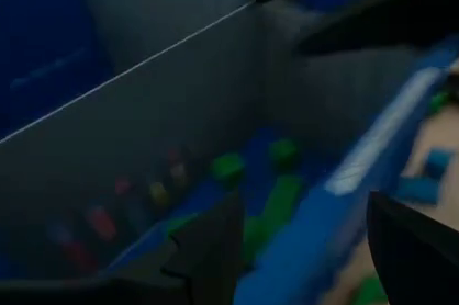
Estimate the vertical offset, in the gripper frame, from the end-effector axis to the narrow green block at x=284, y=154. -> Down by 9.2 centimetres.
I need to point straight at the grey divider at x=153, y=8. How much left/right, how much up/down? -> Left by 15.7 centimetres, up by 6.5 centimetres.
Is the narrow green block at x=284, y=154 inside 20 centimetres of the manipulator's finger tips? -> No.
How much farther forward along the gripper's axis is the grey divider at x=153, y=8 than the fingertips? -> 35.2 centimetres.
